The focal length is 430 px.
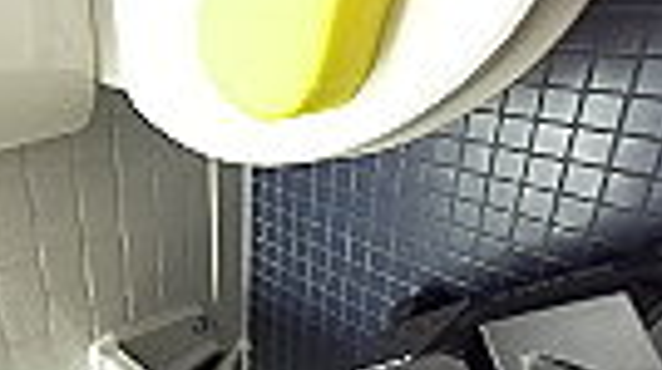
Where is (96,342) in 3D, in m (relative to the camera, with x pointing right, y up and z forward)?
(-0.489, -0.330, 0.873)

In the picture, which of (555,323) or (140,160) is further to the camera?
(140,160)

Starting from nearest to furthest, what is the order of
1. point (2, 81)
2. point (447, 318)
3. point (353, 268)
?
point (2, 81) < point (447, 318) < point (353, 268)

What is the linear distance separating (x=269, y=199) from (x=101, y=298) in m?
0.43

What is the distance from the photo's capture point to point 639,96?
1.902ft

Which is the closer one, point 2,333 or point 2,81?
point 2,81

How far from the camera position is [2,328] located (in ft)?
2.35

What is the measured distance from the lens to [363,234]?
2.978 feet

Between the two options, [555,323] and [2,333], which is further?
[2,333]

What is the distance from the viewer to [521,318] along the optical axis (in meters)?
0.51

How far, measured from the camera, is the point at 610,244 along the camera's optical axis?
0.64 metres

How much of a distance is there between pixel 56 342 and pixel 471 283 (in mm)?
791

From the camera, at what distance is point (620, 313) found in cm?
43.9

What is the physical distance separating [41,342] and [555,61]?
996mm

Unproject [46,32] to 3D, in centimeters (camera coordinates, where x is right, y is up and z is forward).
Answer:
(-32.7, 17.6, 47.1)

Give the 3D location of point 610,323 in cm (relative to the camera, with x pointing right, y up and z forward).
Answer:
(27.8, -13.8, 44.9)

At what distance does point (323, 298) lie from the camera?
1023mm

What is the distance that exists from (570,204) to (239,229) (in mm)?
759

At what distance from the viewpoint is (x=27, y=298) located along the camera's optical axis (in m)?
0.74

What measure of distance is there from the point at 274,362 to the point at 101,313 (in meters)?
0.52

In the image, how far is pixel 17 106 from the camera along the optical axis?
1.490ft

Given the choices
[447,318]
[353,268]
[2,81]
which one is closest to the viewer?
[2,81]

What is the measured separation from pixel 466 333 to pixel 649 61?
0.42 meters
